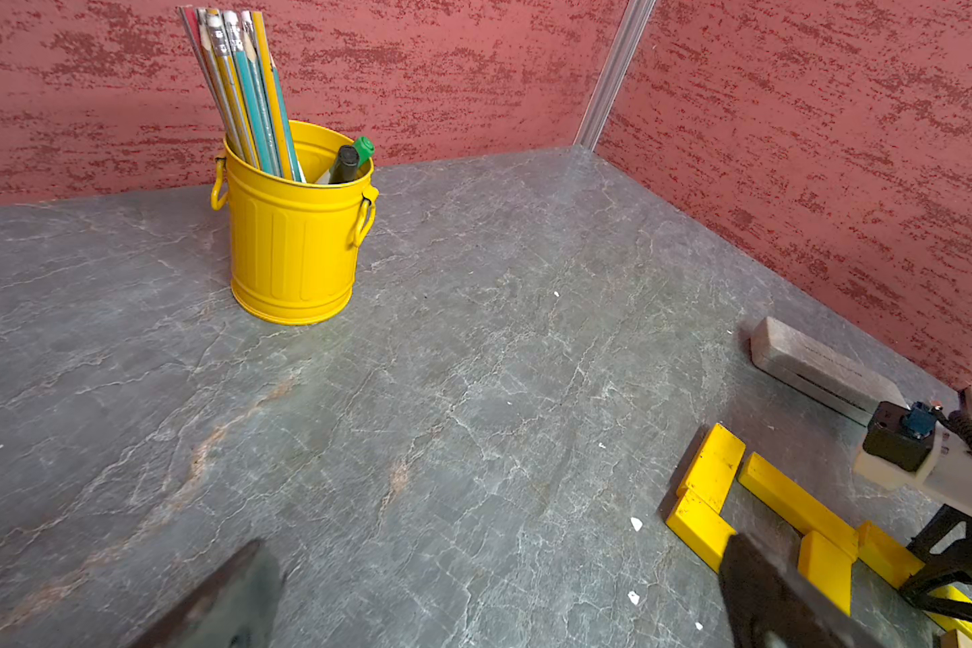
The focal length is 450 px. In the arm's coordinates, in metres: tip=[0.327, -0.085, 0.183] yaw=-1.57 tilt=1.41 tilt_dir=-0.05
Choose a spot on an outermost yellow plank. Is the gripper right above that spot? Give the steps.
Outermost yellow plank: at (710, 477)
Where the gripper would land: below the image
Error right in the image ~ 0.224 m
Error up in the image ~ 0.167 m
Image right, in the arm's axes = (cos(yaw), sin(yaw)) = (cos(-1.57), sin(-1.57)) = (0.001, -1.000)
Image up, in the arm's axes = (-sin(yaw), cos(yaw)) = (1.000, 0.001)
Move = error right * image right + error up * image up = 0.224 * (0.001, -1.000) + 0.167 * (1.000, 0.001) = (0.167, -0.224) m
New position = tip + move = (0.327, -0.085) + (0.167, -0.224) = (0.494, -0.309) m
Distance to move = sqrt(0.167**2 + (-0.224)**2) = 0.279 m
Lined up (within 0.02 m)? 0.279 >= 0.02, so no
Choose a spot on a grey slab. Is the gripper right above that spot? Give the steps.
Grey slab: at (98, 429)
Where the gripper would land: below the image
Error right in the image ~ -0.188 m
Error up in the image ~ 0.120 m
Image right, in the arm's axes = (cos(yaw), sin(yaw)) = (cos(-1.57), sin(-1.57)) = (0.001, -1.000)
Image up, in the arm's axes = (-sin(yaw), cos(yaw)) = (1.000, 0.001)
Move = error right * image right + error up * image up = -0.188 * (0.001, -1.000) + 0.120 * (1.000, 0.001) = (0.120, 0.188) m
New position = tip + move = (0.327, -0.085) + (0.120, 0.188) = (0.447, 0.103) m
Distance to move = sqrt(0.120**2 + 0.188**2) = 0.223 m
Lined up (within 0.02 m)? 0.223 >= 0.02, so no
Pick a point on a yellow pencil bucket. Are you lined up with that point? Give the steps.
Yellow pencil bucket: at (300, 226)
Where the gripper would land: below the image
Error right in the image ~ -0.116 m
Error up in the image ~ 0.228 m
Image right, in the arm's axes = (cos(yaw), sin(yaw)) = (cos(-1.57), sin(-1.57)) = (0.001, -1.000)
Image up, in the arm's axes = (-sin(yaw), cos(yaw)) = (1.000, 0.001)
Move = error right * image right + error up * image up = -0.116 * (0.001, -1.000) + 0.228 * (1.000, 0.001) = (0.228, 0.116) m
New position = tip + move = (0.327, -0.085) + (0.228, 0.116) = (0.555, 0.031) m
Distance to move = sqrt(0.228**2 + 0.116**2) = 0.256 m
Lined up (within 0.02 m)? 0.256 >= 0.02, so no
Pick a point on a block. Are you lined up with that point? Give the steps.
Block: at (764, 479)
Where the gripper would land: below the image
Error right in the image ~ 0.279 m
Error up in the image ~ 0.175 m
Image right, in the arm's axes = (cos(yaw), sin(yaw)) = (cos(-1.57), sin(-1.57)) = (0.001, -1.000)
Image up, in the arm's axes = (-sin(yaw), cos(yaw)) = (1.000, 0.001)
Move = error right * image right + error up * image up = 0.279 * (0.001, -1.000) + 0.175 * (1.000, 0.001) = (0.175, -0.279) m
New position = tip + move = (0.327, -0.085) + (0.175, -0.279) = (0.502, -0.364) m
Distance to move = sqrt(0.175**2 + (-0.279)**2) = 0.329 m
Lined up (within 0.02 m)? 0.329 >= 0.02, so no
